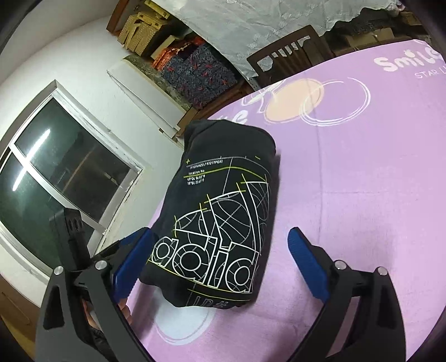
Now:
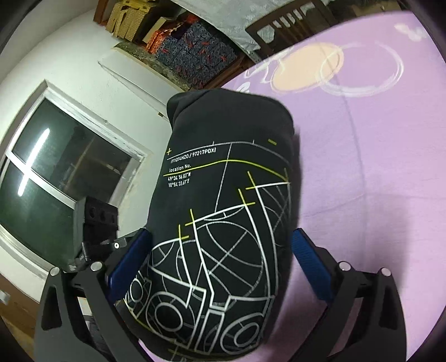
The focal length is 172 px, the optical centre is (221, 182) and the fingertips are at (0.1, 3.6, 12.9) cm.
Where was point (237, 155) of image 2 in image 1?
[236, 165]
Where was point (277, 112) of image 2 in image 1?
[264, 139]
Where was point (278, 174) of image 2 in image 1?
[261, 177]
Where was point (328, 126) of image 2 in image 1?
[301, 149]
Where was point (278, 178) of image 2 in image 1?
[260, 179]
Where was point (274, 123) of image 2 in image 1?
[261, 146]
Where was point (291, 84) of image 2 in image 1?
[280, 115]
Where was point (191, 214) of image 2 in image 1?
[207, 196]
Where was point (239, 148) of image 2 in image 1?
[237, 160]
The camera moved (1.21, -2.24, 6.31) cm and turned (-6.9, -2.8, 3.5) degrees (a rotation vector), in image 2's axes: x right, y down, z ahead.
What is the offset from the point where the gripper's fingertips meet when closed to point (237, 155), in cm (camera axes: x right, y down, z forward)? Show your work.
In image 1: (236, 165)
Lens distortion: small
Without the rotation = (236, 165) rotated by (6.9, 2.8, -3.5) degrees = (243, 142)
Shift in y = 142 - 155 = -13 px
Pixels from centre = 142 - 182 = -40 px
Depth = (focal length * move down - pixels from centre * move ahead) / shift = (172 * (-2.24) - (-40) * 6.31) / (-13) = (-385.28 - (-252.4)) / (-13) = -132.88 / (-13) = 10.2 cm
Right of the camera = (x - centre x) * depth / focal length = (237 - 221) * 10.2 / 172 = 0.9 cm
Down from the camera = (y - centre y) * depth / focal length = (155 - 182) * 10.2 / 172 = -1.6 cm
From the fingertips = (right, down, depth) - fingertips = (0.9, -1.6, 10.2) - (0.1, 3.6, 12.9) = (0.8, -5.2, -2.7) cm
Between the fingers? no
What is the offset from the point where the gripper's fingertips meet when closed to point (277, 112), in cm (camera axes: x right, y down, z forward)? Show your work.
In image 1: (264, 139)
Lens distortion: too large to triangulate
Depth ~ 13.4 cm
Right of the camera ~ 4.8 cm
Down from the camera ~ -6.0 cm
From the fingertips = (right, down, depth) - fingertips = (4.8, -6.0, 13.4) - (0.1, 3.6, 12.9) = (4.7, -9.6, 0.5) cm
Between the fingers? no
